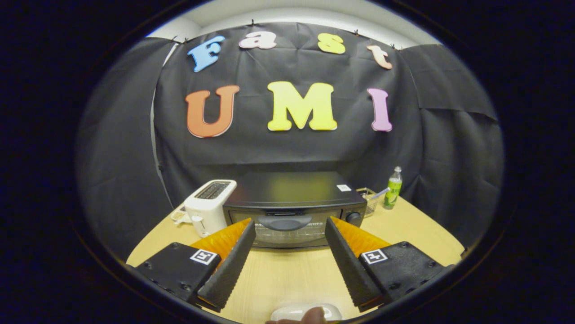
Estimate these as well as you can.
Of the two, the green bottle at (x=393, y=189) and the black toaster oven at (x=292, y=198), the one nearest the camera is the black toaster oven.
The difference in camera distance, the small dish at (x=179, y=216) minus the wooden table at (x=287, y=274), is 16.9cm.
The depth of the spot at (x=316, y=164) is 70.9cm.
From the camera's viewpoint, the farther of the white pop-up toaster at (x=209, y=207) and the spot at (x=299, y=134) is the spot at (x=299, y=134).
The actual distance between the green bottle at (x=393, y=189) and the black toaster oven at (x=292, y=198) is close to 43.4cm.
